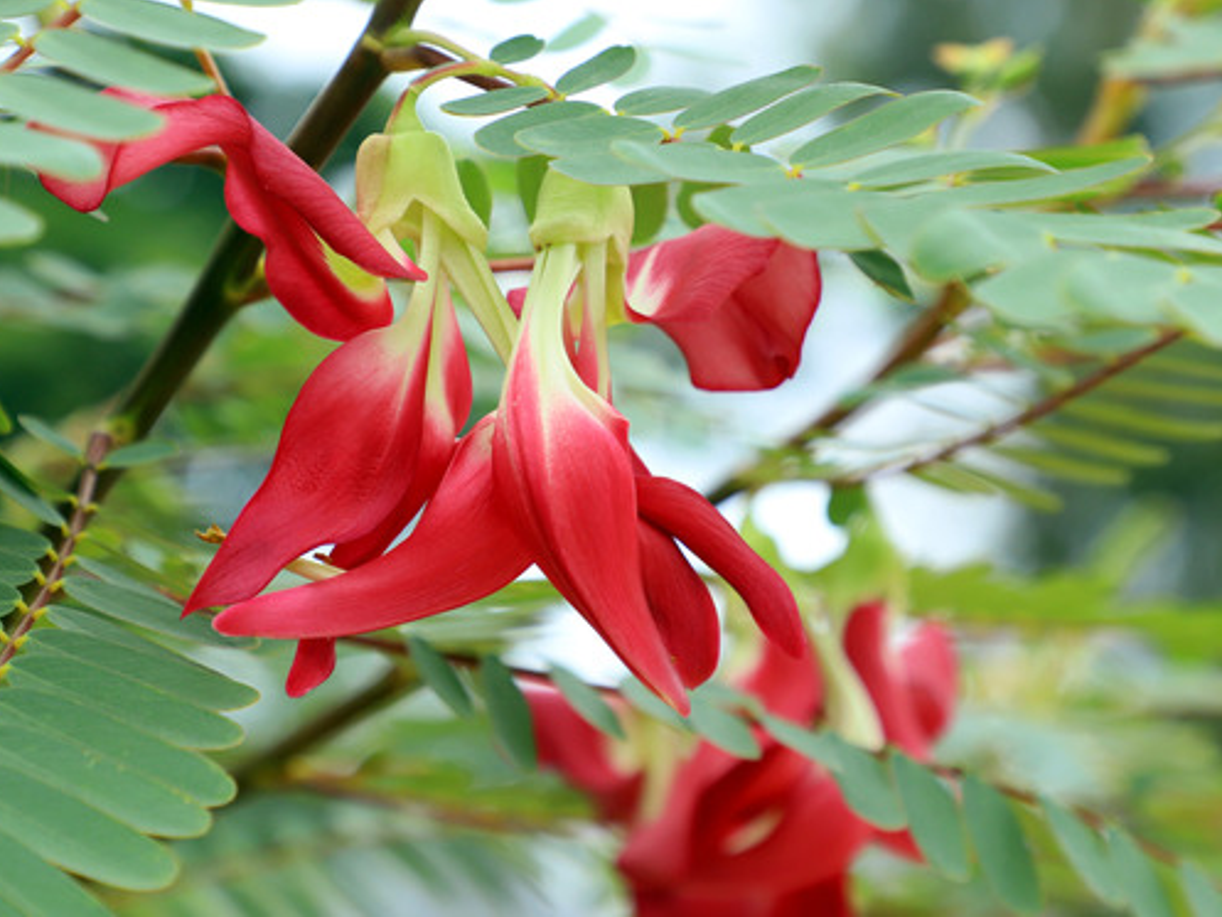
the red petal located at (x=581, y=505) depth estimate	29.3 cm.
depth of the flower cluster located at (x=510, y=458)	29.7 cm.
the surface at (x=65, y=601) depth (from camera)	32.4 cm.
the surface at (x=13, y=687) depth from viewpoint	30.5 cm.
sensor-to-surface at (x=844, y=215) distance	29.5 cm.
